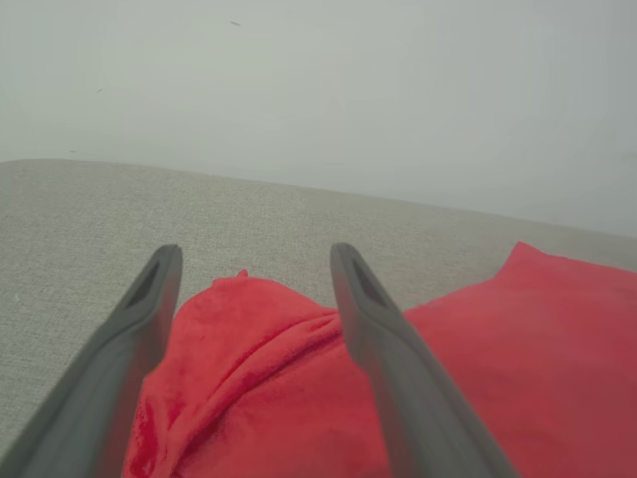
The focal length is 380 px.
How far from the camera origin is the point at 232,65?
1.754 feet

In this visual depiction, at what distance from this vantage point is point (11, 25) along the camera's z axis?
483 millimetres

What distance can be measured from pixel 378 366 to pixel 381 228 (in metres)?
0.32

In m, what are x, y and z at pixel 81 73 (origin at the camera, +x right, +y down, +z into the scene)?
(-0.363, -0.255, 0.525)

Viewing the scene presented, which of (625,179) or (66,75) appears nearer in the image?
(66,75)

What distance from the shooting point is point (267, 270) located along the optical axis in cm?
29.9

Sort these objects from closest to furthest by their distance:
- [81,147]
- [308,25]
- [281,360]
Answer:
[281,360] → [308,25] → [81,147]

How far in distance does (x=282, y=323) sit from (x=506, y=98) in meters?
0.54

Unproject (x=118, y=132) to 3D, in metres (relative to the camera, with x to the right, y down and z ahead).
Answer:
(-0.328, -0.177, 0.577)

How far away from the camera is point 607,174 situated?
654 millimetres

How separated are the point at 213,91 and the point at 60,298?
41.5 centimetres

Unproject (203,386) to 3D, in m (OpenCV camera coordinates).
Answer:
(-0.057, 0.074, 0.184)

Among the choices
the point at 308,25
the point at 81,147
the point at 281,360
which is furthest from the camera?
the point at 81,147

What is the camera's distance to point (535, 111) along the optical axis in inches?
23.42

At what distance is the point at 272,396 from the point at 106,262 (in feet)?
0.59

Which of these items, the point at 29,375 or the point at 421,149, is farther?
the point at 421,149

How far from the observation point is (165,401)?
0.18 meters

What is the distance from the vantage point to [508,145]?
2.033 feet

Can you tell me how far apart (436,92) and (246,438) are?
0.55m

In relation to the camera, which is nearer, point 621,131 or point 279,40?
point 279,40

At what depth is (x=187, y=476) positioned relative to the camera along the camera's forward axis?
0.16 metres

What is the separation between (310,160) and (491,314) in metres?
0.43

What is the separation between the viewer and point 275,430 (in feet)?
0.55
